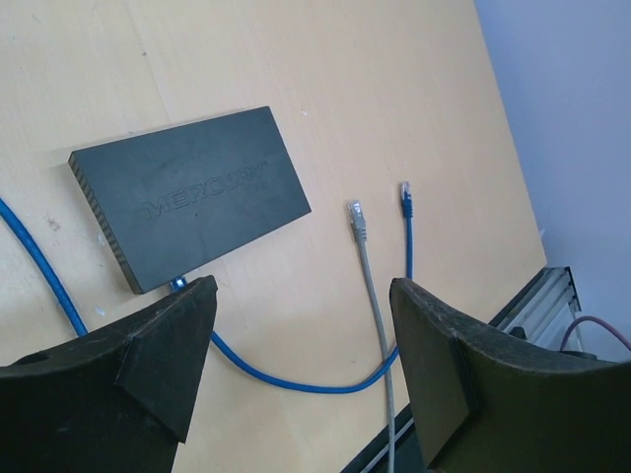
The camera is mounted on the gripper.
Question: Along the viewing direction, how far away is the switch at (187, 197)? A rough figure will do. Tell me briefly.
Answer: Estimated at 0.28m.

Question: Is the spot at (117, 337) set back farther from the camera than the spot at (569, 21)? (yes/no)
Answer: no

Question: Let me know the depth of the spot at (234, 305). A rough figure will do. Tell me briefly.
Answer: Depth: 0.31m.

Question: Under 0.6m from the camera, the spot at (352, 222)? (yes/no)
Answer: yes

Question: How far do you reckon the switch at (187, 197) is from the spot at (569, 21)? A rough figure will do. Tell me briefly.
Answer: Around 0.65m.

